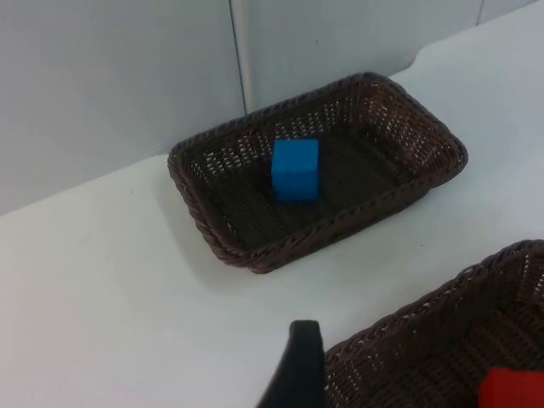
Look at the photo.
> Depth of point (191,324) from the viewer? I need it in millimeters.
Its depth is about 526 mm.
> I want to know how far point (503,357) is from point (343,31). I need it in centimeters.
About 44.3 cm, straight-line.
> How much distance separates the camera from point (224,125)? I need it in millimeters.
602 mm, roughly.
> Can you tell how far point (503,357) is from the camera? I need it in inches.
About 18.6 in.
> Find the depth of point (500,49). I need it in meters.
I'd say 0.775 m.
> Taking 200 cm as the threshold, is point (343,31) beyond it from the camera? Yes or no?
No.
